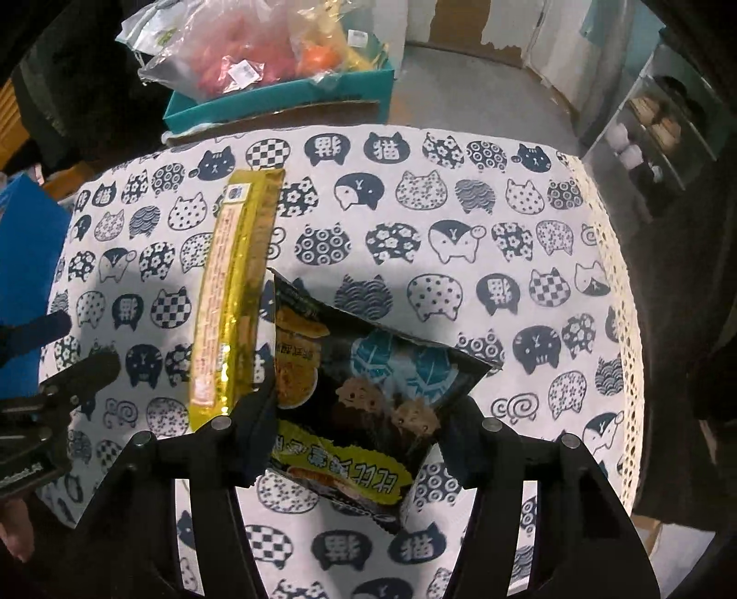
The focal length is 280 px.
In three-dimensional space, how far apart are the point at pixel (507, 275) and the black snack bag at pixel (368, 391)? The distance is about 166 mm.
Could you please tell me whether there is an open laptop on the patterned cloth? No, there is no laptop on the patterned cloth.
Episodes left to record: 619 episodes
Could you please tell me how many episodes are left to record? There are 619 episodes left to record.
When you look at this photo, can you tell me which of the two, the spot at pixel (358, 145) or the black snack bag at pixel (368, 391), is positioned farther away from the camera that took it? The spot at pixel (358, 145) is farther.
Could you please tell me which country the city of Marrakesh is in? Morocco
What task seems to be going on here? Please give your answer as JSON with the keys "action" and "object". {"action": "grasping or placing with a gripper", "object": "black snack bag"}
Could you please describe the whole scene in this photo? A surface covered with a white cloth printed with dark cat designs and edged with lace fills most of the view, with a long yellow packet and a black snack bag on it. Behind it is a teal box holding clear plastic bags with red and orange contents. A rack that seems to hold shoes stands on the right, and black gripper parts show at the bottom and left.
